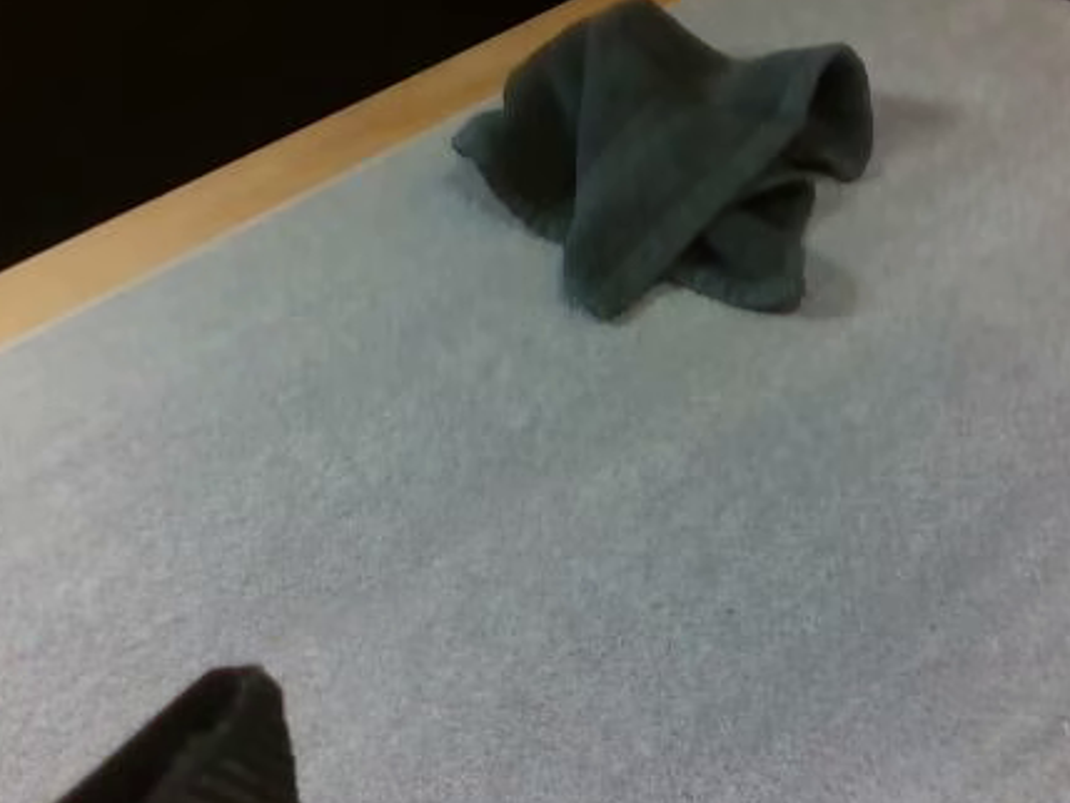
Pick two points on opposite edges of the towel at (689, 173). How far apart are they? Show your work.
Physical size: about 16.4 cm
Edge pixels: (471, 122), (811, 203)
Size in pixels = sqrt((811 - 471)^2 + (203 - 122)^2) = 350 px
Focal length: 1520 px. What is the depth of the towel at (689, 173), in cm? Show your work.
Distance from the camera = focal length * physical size / size in pixels = 1520 * 16.4 / 350 = 71.2 cm
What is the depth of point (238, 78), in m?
0.979
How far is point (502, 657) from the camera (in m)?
0.519
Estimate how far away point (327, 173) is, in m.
0.739
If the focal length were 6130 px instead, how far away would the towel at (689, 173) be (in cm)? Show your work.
Distance from the camera = focal length * physical size / size in pixels = 6130 * 16.4 / 350 = 287.2 cm
